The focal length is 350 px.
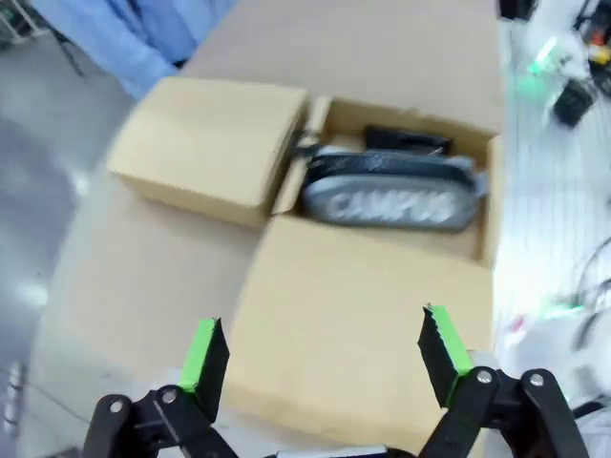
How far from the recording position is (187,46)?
67.8cm

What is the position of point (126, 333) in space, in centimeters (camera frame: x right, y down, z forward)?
(-25.4, 14.1, 43.4)

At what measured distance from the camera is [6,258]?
151.6 centimetres

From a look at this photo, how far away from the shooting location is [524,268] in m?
0.53

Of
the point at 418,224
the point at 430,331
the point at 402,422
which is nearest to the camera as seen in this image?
the point at 430,331

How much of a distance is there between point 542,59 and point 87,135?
85.76 inches

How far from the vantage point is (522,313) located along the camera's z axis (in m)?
0.49

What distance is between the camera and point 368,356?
288mm

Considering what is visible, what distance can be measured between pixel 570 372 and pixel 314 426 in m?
0.40

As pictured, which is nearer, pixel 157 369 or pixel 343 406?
pixel 343 406

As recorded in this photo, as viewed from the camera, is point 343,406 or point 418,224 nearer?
point 343,406

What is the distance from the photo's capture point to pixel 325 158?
1.263ft

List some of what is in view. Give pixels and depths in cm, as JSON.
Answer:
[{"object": "stapler", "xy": [406, 142], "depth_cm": 43.3}]

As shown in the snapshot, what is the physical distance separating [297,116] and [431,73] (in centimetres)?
29.0

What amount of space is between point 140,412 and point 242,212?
0.34 meters

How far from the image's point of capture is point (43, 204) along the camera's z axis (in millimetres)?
1590

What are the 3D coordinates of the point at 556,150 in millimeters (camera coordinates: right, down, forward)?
(549, -184, 603)

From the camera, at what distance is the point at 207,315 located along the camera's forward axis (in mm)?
432
